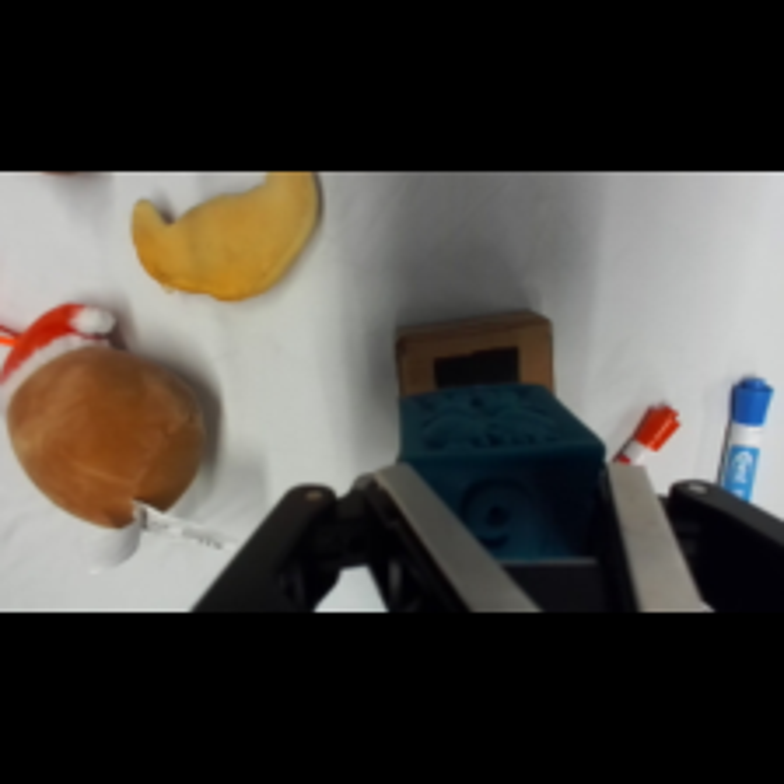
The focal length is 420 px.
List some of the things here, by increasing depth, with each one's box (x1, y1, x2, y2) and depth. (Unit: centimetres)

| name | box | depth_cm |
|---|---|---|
| brown round plush toy | [0, 304, 203, 532] | 21.7 |
| yellow croissant plush toy | [133, 172, 322, 301] | 22.8 |
| brown wooden block | [396, 312, 556, 396] | 23.0 |
| blue marker | [721, 378, 774, 500] | 27.5 |
| red marker | [616, 406, 679, 466] | 27.9 |

